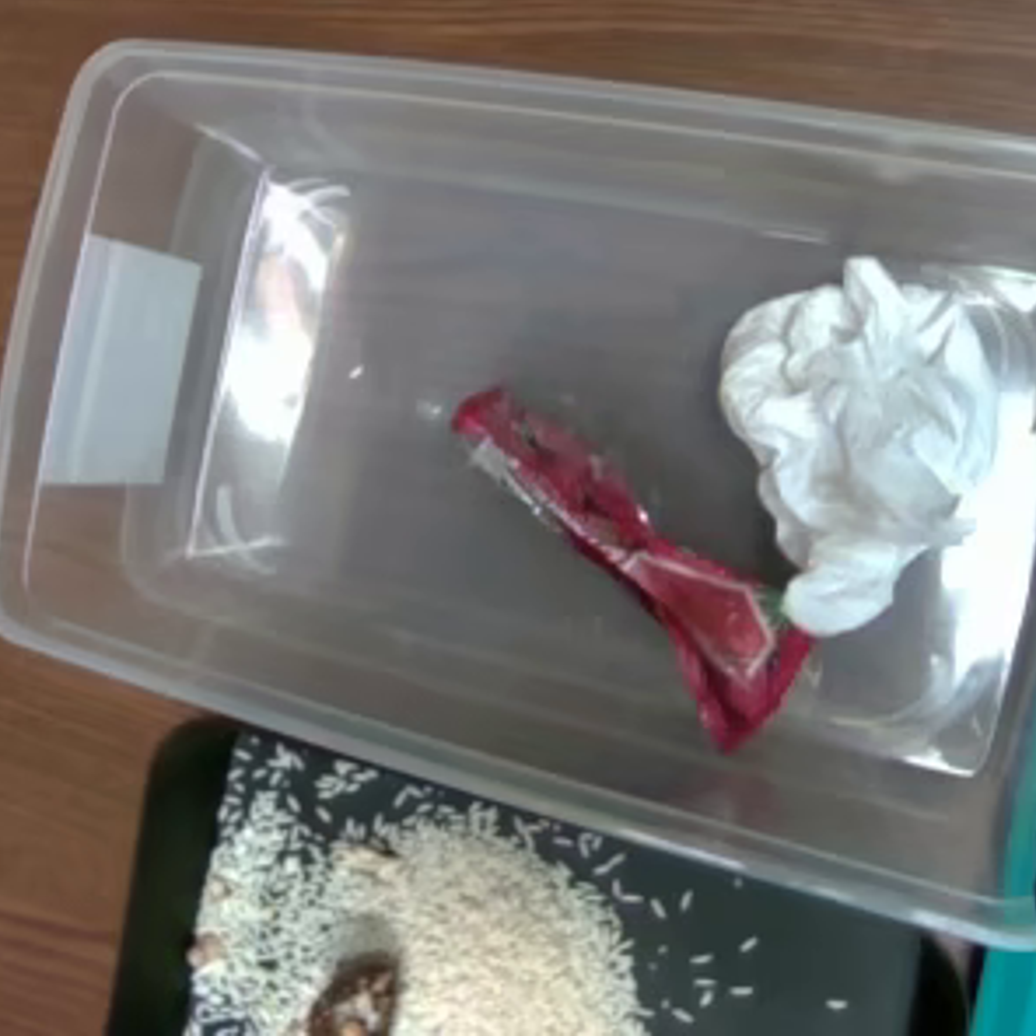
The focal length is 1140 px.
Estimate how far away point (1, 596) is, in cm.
34.4
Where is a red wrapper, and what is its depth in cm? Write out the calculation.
Location: (715, 610)
Edge pixels: (502, 389), (776, 706)
Apparent size = √((776 − 502)² + (706 − 389)²) = 419 px
Actual size ≈ 13.2 cm
Distance from the camera = focal length × actual size ÷ apparent size = 1140 × 13.2 ÷ 419 = 35.9 cm
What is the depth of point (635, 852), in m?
0.38
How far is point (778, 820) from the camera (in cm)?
32.2
